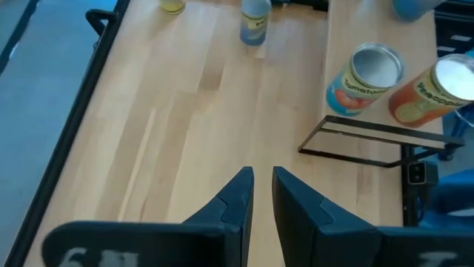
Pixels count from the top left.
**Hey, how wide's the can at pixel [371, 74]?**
It's about 0.060 metres across.

